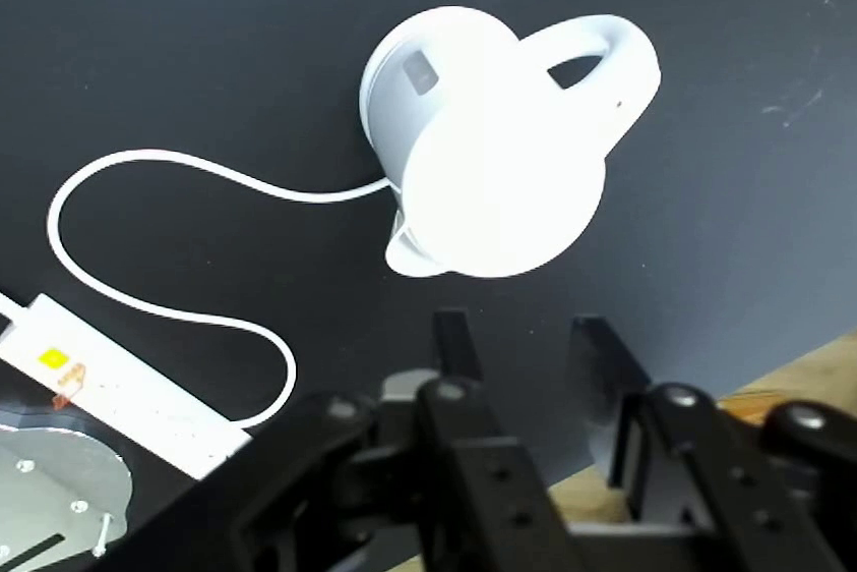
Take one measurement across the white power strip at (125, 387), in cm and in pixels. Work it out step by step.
Actual size: about 6.1 cm
Edge pixels: (103, 421), (143, 361)
Apparent size = sqrt((143 - 103)^2 + (421 - 361)^2) = 72 px
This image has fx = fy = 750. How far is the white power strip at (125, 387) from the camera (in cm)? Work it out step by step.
Depth = focal length * actual size / apparent size = 750 * 6.1 / 72 = 63.5 cm
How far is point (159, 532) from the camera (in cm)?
9.2
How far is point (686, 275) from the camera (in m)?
0.718
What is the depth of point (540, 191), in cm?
43.9
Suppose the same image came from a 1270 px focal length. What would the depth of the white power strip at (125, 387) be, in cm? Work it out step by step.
Depth = focal length * actual size / apparent size = 1270 * 6.1 / 72 = 107.6 cm
